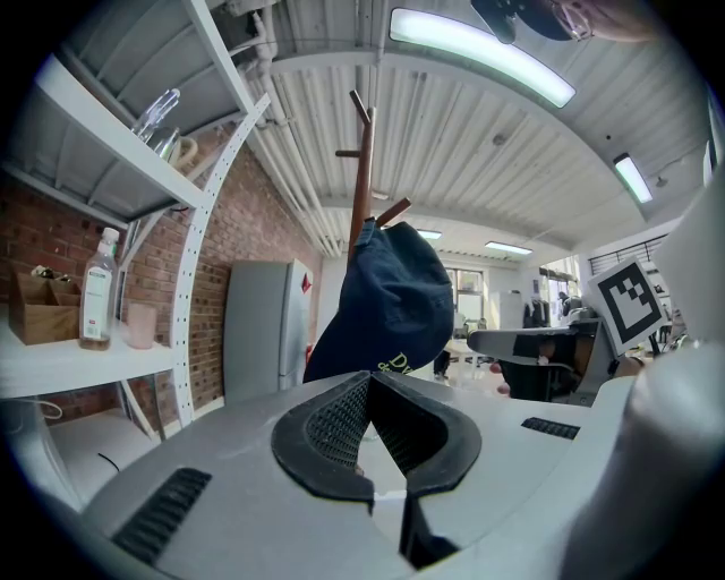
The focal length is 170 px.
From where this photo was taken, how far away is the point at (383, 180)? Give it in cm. 203.7 cm from the camera.
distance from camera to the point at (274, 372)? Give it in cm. Maybe 105.2 cm.
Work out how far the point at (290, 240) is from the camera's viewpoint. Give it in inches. Approximately 90.1 in.
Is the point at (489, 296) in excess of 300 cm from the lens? Yes.
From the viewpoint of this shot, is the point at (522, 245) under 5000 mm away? Yes.
